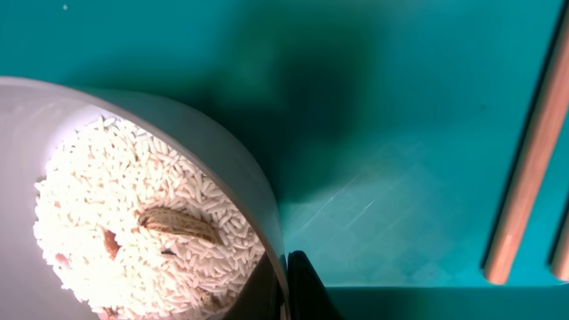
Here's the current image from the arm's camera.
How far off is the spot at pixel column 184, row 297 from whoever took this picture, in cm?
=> 11.8 centimeters
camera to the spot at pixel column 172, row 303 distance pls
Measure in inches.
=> 4.6 inches
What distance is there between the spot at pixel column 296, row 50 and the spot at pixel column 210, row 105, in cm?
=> 3.5 centimeters
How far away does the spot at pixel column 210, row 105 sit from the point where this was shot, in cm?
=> 10.4 centimeters
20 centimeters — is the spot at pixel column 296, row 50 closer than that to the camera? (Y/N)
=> Y
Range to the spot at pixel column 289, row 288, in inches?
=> 2.9 inches
